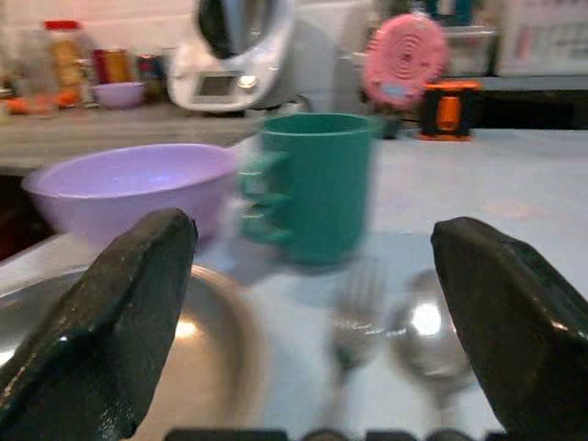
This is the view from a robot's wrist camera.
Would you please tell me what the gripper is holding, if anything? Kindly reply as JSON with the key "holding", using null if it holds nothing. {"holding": null}
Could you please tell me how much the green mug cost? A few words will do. Can't tell from the photo.
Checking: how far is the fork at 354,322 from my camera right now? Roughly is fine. 19 centimeters.
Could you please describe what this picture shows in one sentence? A gripper's two dark fingers are open over a light tabletop with a purple bowl, a green mug, a metal dish, a fork and a spoon, with various blurry items in the background.
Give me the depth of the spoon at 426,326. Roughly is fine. 17 centimeters.
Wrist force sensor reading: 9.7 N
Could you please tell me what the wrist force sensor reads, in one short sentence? The wrist force sensor reads 9.7 N.
